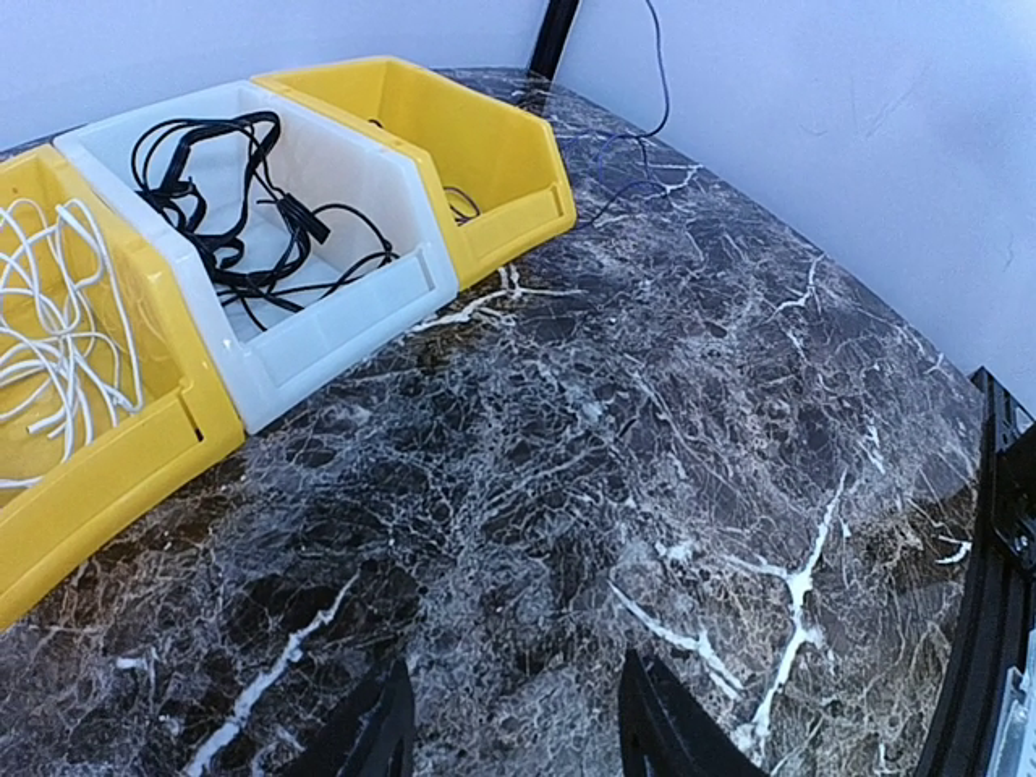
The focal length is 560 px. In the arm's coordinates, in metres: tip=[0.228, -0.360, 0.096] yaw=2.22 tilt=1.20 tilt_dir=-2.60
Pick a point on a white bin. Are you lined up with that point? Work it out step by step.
White bin: at (326, 162)
Where the gripper would land if it went straight down: (444, 743)
Gap right in the picture ≈ -0.087 m
Gap up in the picture ≈ 0.226 m
Picture right, in the arm's axes = (cos(yaw), sin(yaw)) = (cos(2.22), sin(2.22)) = (-0.605, 0.797)
Picture up, in the arm's axes = (-sin(yaw), cos(yaw)) = (-0.797, -0.605)
Move = gap right * picture right + gap up * picture up = -0.087 * (-0.605, 0.797) + 0.226 * (-0.797, -0.605) = (-0.127, -0.206) m
New position = tip + move = (0.228, -0.360) + (-0.127, -0.206) = (0.101, -0.566) m
Distance to move = sqrt((-0.127)^2 + (-0.206)^2) = 0.242 m
Lined up (within 0.02 m)? 0.242 >= 0.02, so no
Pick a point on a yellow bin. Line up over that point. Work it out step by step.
Yellow bin: at (55, 522)
Where the gripper would land if it went straight down: (444, 743)
Gap right in the picture ≈ -0.130 m
Gap up in the picture ≈ 0.034 m
Picture right, in the arm's axes = (cos(yaw), sin(yaw)) = (cos(2.22), sin(2.22)) = (-0.605, 0.797)
Picture up, in the arm's axes = (-sin(yaw), cos(yaw)) = (-0.797, -0.605)
Move = gap right * picture right + gap up * picture up = -0.130 * (-0.605, 0.797) + 0.034 * (-0.797, -0.605) = (0.052, -0.124) m
New position = tip + move = (0.228, -0.360) + (0.052, -0.124) = (0.280, -0.484) m
Distance to move = sqrt(0.052^2 + (-0.124)^2) = 0.134 m
Lined up before the move (within 0.02 m)? 0.134 >= 0.02, so no
